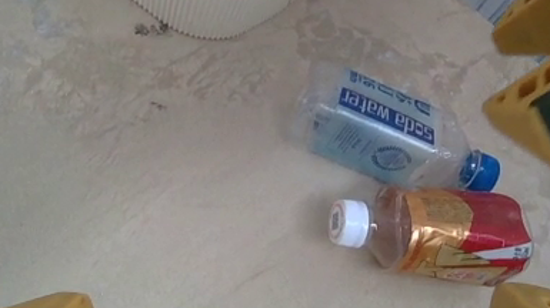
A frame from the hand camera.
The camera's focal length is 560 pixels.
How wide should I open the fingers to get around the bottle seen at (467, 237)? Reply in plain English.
The breadth of the bottle seen at (467, 237) is about 5.5 centimetres.
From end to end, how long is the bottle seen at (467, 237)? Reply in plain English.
The longest side of the bottle seen at (467, 237) is approximately 13.4 centimetres.
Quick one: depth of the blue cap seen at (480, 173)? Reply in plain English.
From the lens, the blue cap seen at (480, 173) is about 41.6 centimetres away.
